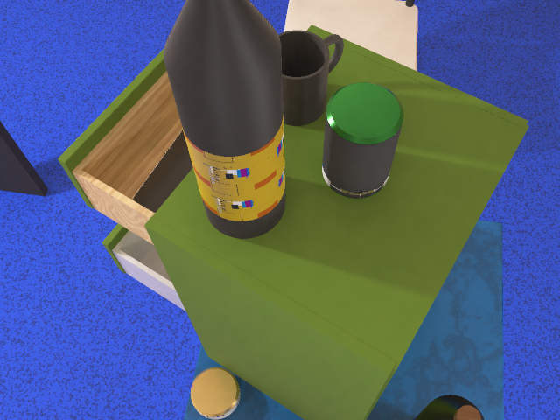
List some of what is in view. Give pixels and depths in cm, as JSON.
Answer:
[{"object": "mug", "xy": [302, 62], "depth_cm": 70.0}]

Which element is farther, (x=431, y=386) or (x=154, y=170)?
(x=431, y=386)

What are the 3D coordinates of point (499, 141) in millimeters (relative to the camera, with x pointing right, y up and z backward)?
(250, 78, -682)

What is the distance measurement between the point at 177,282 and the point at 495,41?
2229 mm

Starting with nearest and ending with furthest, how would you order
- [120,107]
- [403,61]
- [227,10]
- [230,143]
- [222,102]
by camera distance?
1. [227,10]
2. [222,102]
3. [230,143]
4. [120,107]
5. [403,61]

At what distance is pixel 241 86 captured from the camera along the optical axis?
42.4 centimetres

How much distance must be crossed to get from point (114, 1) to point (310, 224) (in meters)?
2.431

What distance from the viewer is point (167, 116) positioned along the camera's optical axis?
0.833m

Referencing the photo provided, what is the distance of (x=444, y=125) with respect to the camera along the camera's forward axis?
0.694 metres

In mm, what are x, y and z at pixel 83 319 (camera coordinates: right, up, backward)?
(-657, -367, -2002)

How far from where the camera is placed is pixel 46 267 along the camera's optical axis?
2.097 meters

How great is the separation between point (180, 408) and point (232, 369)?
0.889 meters

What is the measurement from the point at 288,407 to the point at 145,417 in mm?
962

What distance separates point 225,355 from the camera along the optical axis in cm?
99.1

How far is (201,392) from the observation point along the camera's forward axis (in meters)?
1.040

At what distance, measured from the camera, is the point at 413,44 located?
1.945m

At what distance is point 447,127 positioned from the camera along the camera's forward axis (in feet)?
2.272

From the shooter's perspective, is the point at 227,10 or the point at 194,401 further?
the point at 194,401
